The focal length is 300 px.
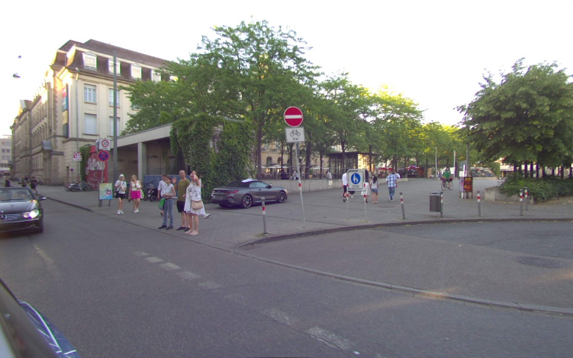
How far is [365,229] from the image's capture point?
9.13 metres

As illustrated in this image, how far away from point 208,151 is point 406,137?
33739 mm

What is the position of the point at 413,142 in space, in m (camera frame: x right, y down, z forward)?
(18.84, -4.91, 42.74)

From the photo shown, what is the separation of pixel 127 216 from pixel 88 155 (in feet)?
89.3

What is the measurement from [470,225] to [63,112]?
57.1m

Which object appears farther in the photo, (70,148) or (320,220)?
(70,148)

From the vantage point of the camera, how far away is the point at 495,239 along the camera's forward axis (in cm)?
736

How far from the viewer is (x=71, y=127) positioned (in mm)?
45115

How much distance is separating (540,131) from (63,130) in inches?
2347

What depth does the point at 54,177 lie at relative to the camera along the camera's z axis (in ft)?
157

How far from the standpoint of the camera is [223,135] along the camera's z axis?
59.6ft

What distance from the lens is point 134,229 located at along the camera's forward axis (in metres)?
9.63

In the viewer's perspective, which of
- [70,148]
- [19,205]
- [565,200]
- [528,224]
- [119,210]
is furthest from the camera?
[70,148]

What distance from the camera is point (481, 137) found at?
1556 cm

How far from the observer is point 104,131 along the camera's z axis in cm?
4807

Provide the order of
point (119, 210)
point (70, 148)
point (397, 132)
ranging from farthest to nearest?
point (70, 148) > point (397, 132) > point (119, 210)

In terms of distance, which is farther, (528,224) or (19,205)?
(528,224)

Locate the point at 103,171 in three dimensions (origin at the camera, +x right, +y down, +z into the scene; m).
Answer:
(-18.59, -0.61, 30.97)

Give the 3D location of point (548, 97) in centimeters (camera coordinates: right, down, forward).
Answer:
(1181, -346, 1322)

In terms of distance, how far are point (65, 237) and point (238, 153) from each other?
38.1ft

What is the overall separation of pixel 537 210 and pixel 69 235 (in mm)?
17058

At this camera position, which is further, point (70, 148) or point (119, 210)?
point (70, 148)

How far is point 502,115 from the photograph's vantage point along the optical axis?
14.2 m
